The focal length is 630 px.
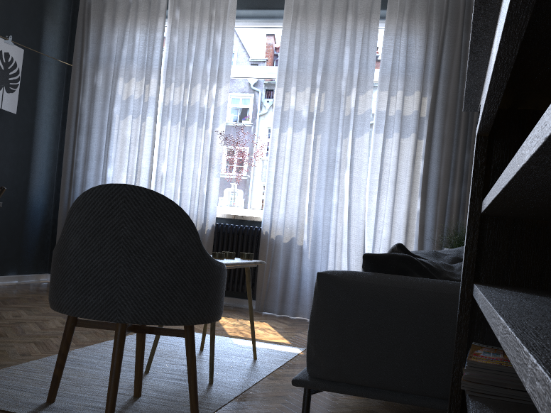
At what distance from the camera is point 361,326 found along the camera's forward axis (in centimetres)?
200

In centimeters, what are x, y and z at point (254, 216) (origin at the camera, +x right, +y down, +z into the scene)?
(-19, 9, 568)

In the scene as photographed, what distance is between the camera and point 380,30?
5763 millimetres

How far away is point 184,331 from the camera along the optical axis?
226cm

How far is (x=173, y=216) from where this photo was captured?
2071mm

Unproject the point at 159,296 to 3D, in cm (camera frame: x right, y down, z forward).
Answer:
(-39, 30, 208)

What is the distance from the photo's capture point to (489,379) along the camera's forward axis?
1423 millimetres

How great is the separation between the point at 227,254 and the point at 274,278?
224cm

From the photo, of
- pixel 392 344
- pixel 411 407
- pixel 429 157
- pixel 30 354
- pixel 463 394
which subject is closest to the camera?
pixel 463 394

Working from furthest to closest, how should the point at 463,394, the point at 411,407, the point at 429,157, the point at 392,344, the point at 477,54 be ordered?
the point at 429,157 > the point at 411,407 > the point at 392,344 > the point at 463,394 > the point at 477,54

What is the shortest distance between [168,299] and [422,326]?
2.73ft

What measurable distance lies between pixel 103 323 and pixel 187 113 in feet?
12.1

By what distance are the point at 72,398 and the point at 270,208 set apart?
131 inches

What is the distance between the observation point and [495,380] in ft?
4.66

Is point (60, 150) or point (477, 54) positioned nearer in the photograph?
point (477, 54)

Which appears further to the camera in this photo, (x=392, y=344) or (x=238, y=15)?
(x=238, y=15)

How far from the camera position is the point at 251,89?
6051mm

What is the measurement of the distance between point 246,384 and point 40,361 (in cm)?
96

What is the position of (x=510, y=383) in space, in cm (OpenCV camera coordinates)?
(53, 40, 141)

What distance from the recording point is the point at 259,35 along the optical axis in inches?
239

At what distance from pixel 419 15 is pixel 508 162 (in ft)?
12.4

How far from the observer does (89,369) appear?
282cm

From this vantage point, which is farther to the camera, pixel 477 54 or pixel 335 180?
pixel 335 180
